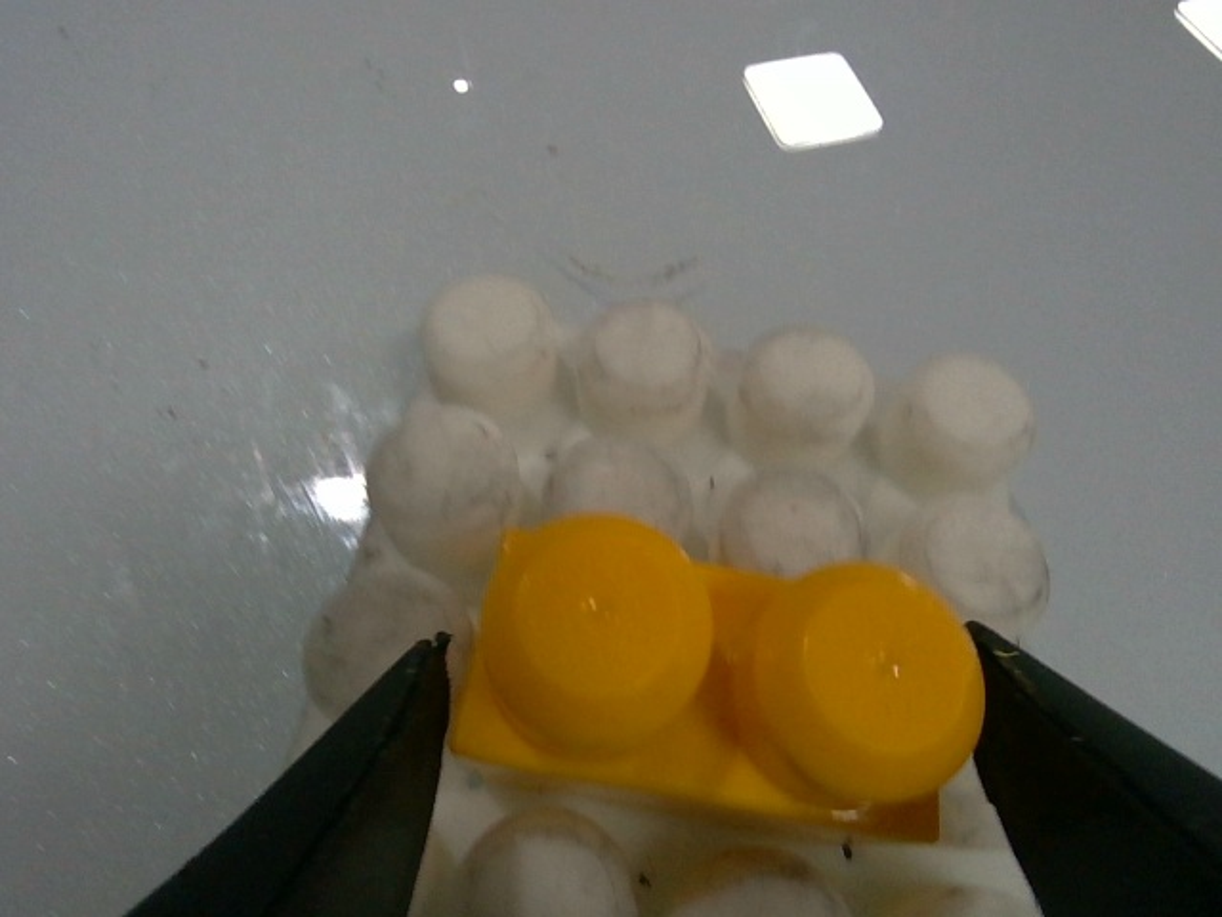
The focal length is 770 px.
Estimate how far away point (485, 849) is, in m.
0.108
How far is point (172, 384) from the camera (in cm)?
17.1
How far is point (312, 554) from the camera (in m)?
0.154
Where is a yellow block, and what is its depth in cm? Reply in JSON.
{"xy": [816, 698], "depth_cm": 7.8}
